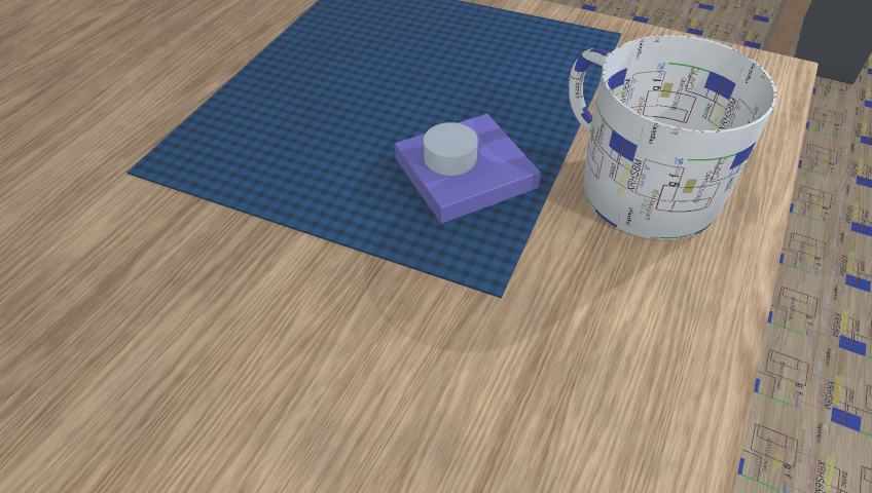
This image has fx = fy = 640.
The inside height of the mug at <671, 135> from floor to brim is 9 cm.
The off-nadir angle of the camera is 41°.
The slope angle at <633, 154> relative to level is 89°.
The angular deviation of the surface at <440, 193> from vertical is 90°.
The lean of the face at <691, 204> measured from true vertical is 3°.
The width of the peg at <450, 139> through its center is 4 cm.
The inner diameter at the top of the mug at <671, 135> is 10 cm.
